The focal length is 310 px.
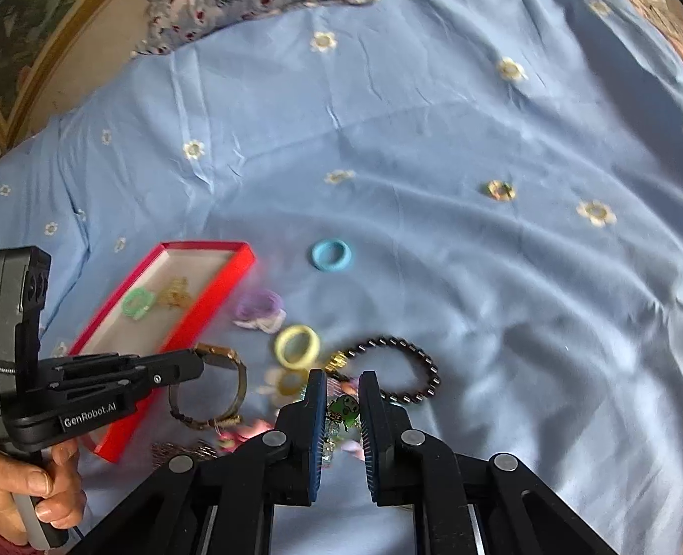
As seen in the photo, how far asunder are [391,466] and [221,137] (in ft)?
2.017

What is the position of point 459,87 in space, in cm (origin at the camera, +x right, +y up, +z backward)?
(18.2, 30.0, -38.6)

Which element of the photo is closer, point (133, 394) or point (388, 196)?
point (133, 394)

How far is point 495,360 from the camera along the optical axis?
0.169 meters

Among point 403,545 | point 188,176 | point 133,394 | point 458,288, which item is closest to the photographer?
point 403,545

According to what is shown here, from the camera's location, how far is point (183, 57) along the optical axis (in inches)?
18.64

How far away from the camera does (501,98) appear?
36.2 cm

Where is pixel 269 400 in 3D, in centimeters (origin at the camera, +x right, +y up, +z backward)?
(-5.2, -8.7, -20.4)

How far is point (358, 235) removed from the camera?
11.66 inches

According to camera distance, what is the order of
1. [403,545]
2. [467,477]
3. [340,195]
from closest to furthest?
[467,477] → [403,545] → [340,195]

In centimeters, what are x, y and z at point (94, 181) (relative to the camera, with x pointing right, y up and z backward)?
(-69.2, 28.6, -62.8)

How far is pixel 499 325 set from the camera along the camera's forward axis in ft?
0.608

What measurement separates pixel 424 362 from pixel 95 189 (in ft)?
3.045

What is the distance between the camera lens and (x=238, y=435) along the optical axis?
0.178 m

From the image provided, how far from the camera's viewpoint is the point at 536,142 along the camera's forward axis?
1.084 feet

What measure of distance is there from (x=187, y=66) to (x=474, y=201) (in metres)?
0.625

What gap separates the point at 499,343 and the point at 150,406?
297 millimetres

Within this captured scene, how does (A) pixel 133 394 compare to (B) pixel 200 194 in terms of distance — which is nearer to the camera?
(A) pixel 133 394

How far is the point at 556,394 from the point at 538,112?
1.327 ft

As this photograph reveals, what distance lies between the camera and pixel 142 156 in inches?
22.03

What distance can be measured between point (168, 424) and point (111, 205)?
719 millimetres

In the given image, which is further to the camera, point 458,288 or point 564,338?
point 458,288

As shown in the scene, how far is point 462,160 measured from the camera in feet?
1.165
